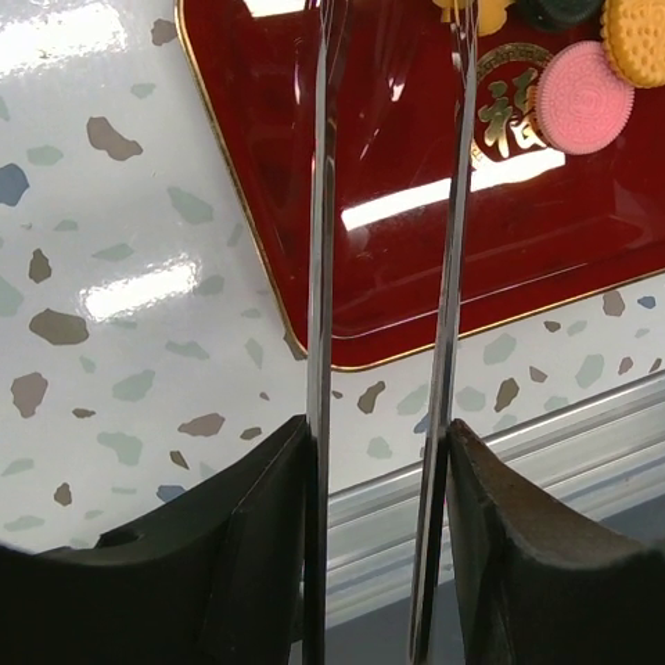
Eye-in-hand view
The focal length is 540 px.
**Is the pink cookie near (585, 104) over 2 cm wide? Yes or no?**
Yes

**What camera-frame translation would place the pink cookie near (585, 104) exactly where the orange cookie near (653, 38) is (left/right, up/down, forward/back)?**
Right 2.3 cm, then up 2.1 cm, then back 1.3 cm

